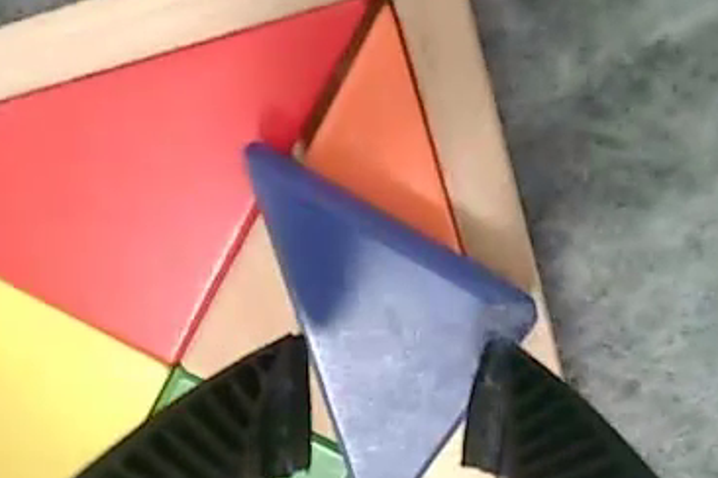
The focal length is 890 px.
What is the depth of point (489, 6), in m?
0.13
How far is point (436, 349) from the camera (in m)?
0.13
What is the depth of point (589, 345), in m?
0.15
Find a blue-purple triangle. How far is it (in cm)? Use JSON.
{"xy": [401, 314], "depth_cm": 13.3}
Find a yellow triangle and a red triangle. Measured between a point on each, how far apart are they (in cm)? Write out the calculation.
Yellow triangle: pixel (20, 392), depth: about 16.2 cm
Red triangle: pixel (95, 191), depth: about 14.4 cm
Offset across the image: about 4.1 cm
Depth offset = 16.2 - 14.4 = 1.8 cm
Distance = sqrt(offset across the image^2 + depth offset^2) = sqrt(4.1^2 + 1.8^2) = 4.5 cm
